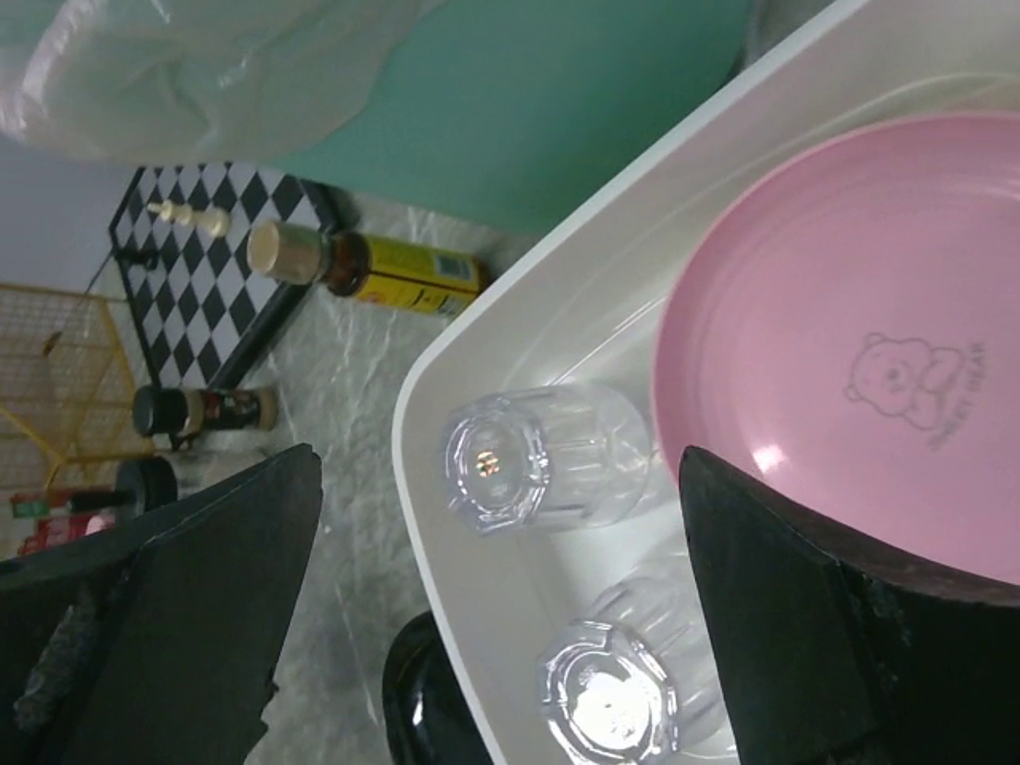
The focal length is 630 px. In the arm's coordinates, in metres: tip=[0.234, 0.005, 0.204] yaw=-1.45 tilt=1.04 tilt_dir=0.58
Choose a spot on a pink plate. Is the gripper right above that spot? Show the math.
Pink plate: at (837, 351)
Where the gripper would land: (749, 422)
Offset right in the image ~ 0.036 m
Offset up in the image ~ 0.032 m
Image right, in the arm's axes = (cos(yaw), sin(yaw)) = (cos(-1.45), sin(-1.45)) = (0.121, -0.993)
Image up, in the arm's axes = (-sin(yaw), cos(yaw)) = (0.993, 0.121)
Move = offset right * image right + offset up * image up = 0.036 * (0.121, -0.993) + 0.032 * (0.993, 0.121) = (0.036, -0.032) m
New position = tip + move = (0.234, 0.005) + (0.036, -0.032) = (0.270, -0.027) m
Distance to move = sqrt(0.036**2 + (-0.032)**2) = 0.048 m
Lined up (within 0.02 m)? 0.048 >= 0.02, so no
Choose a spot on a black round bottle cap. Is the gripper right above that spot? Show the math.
Black round bottle cap: at (161, 407)
Where the gripper would land: (749, 422)
Offset right in the image ~ -0.415 m
Offset up in the image ~ 0.002 m
Image right, in the arm's axes = (cos(yaw), sin(yaw)) = (cos(-1.45), sin(-1.45)) = (0.121, -0.993)
Image up, in the arm's axes = (-sin(yaw), cos(yaw)) = (0.993, 0.121)
Move = offset right * image right + offset up * image up = -0.415 * (0.121, -0.993) + 0.002 * (0.993, 0.121) = (-0.048, 0.412) m
New position = tip + move = (0.234, 0.005) + (-0.048, 0.412) = (0.186, 0.417) m
Distance to move = sqrt((-0.048)**2 + 0.412**2) = 0.415 m
Lined up (within 0.02 m)? 0.415 >= 0.02, so no
